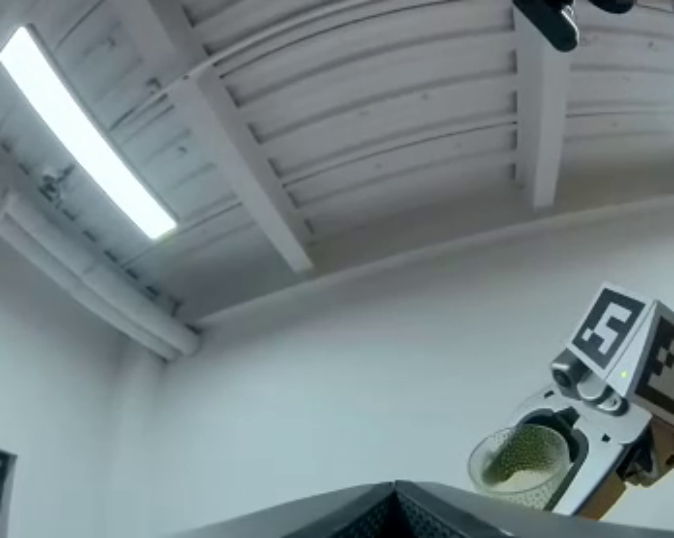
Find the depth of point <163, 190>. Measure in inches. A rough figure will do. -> Depth: 68 in.
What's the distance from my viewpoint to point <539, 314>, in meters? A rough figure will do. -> Point <539, 314> sits about 1.18 m away.
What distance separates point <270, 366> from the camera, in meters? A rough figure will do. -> Approximately 1.73 m.
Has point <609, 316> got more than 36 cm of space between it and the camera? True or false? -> False
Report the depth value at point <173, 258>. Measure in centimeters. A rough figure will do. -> Roughly 207 cm.
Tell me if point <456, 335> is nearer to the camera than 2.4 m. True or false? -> True
